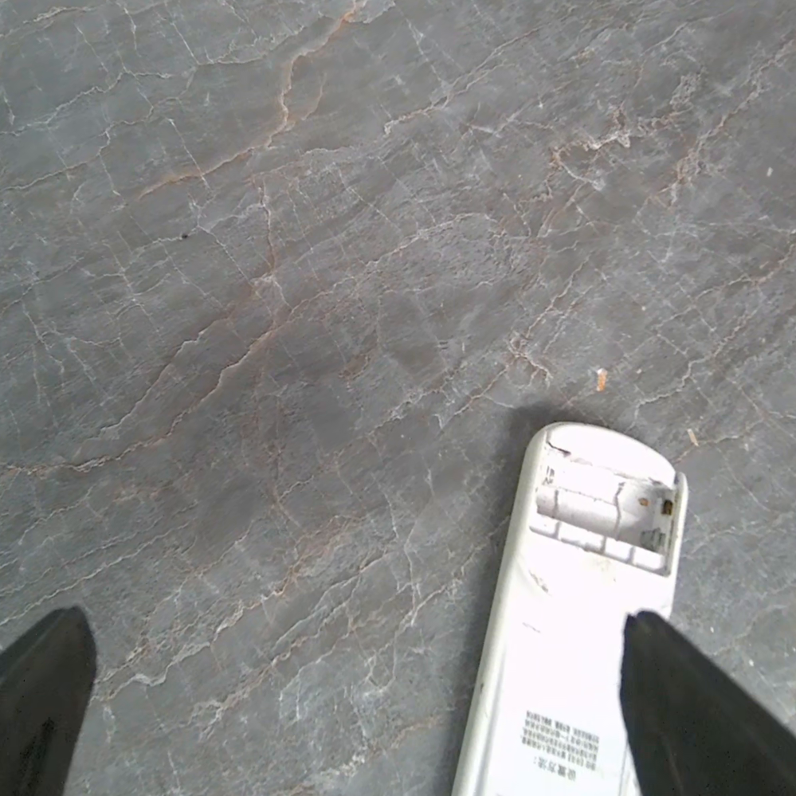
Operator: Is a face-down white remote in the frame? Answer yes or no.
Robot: yes
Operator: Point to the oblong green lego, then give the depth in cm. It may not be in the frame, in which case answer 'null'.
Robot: null
